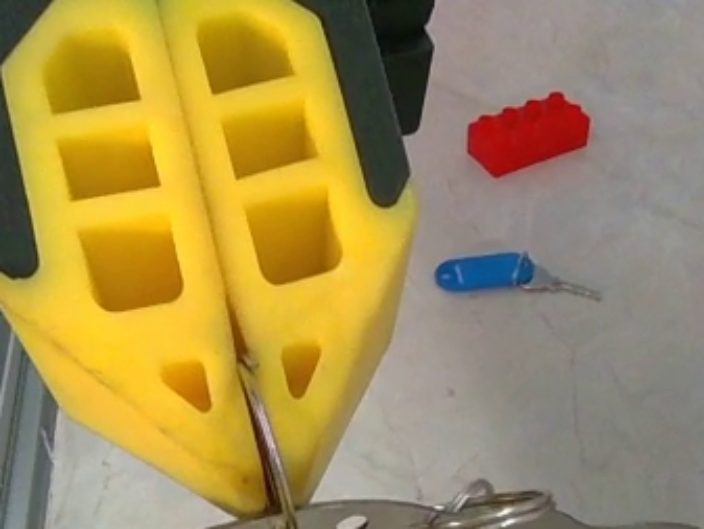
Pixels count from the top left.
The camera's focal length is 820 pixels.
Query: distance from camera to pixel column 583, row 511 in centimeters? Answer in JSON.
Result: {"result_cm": 31.5}
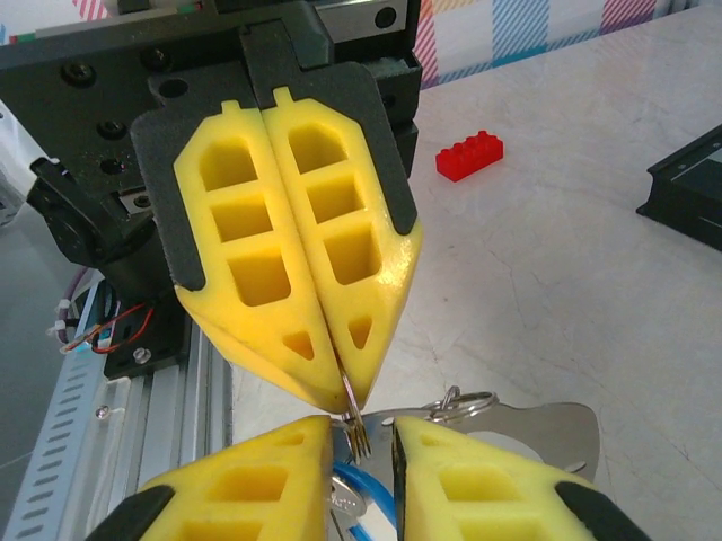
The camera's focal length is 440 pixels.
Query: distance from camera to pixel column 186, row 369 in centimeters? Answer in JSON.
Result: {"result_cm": 35.5}
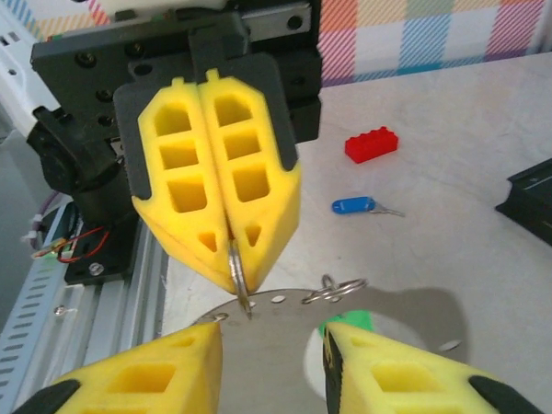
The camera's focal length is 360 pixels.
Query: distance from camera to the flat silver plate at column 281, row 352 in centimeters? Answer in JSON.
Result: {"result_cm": 29.6}
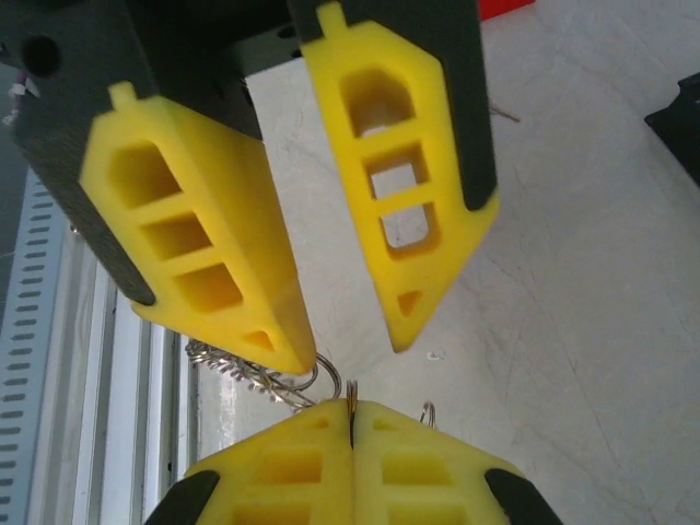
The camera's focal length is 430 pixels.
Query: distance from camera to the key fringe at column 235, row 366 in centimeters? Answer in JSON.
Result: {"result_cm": 29.8}
